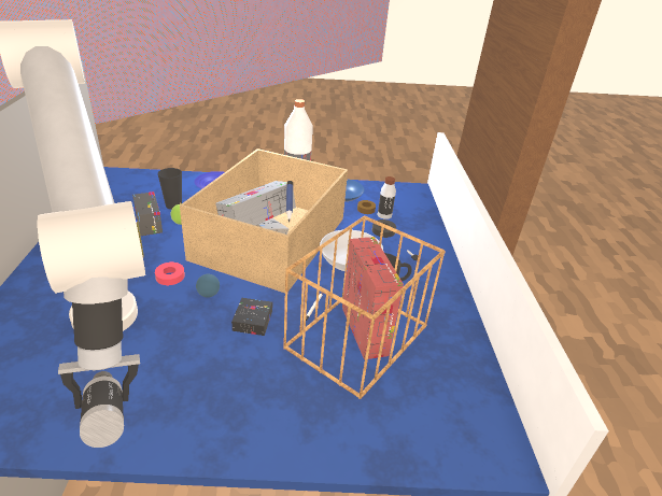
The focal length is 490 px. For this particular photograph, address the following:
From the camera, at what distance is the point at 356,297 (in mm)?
1059

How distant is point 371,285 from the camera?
3.141 ft

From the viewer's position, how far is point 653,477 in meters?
1.772

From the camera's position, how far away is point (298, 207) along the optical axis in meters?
1.552

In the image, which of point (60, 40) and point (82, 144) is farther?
point (60, 40)

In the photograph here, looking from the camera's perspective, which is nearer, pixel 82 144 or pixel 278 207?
pixel 82 144

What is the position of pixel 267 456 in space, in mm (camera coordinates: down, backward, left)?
(364, -850, 111)

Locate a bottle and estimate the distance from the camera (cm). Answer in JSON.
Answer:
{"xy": [101, 411], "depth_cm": 63.9}

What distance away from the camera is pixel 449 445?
0.899 meters

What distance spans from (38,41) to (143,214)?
60.4 cm

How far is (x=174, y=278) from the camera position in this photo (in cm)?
119.6

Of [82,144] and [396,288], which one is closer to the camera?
[82,144]

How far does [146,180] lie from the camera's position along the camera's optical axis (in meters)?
1.640

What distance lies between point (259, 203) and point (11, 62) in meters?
0.633

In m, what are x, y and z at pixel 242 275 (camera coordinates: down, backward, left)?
(0.072, -1.237, 0.226)

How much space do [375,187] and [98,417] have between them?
124.6 centimetres

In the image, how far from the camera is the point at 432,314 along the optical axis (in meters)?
1.188

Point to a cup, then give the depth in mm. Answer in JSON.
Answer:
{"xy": [171, 186], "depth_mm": 1443}

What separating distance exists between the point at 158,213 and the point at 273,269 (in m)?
0.411

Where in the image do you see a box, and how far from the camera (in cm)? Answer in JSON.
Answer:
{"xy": [370, 293], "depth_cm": 96.8}
